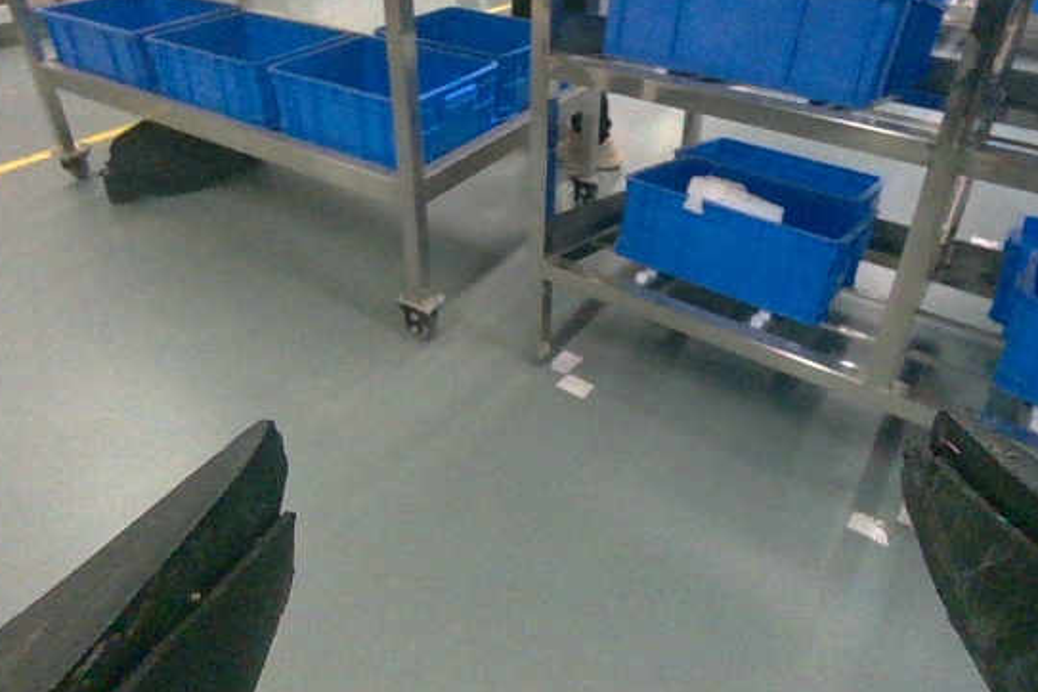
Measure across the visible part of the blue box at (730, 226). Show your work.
True size ≈ 43.8 cm
Endpoints: (627, 190), (854, 270)
Apparent size = sqrt((854 - 627)^2 + (270 - 190)^2) = 241 px
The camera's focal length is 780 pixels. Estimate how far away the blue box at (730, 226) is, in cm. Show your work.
Distance from the camera = focal length * true size / apparent size = 780 * 43.8 / 241 = 141.8 cm
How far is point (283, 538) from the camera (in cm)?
10.3
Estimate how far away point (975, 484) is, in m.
0.089
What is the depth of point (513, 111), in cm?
183.4
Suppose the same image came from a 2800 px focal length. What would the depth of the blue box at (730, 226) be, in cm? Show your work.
Distance from the camera = focal length * true size / apparent size = 2800 * 43.8 / 241 = 508.9 cm
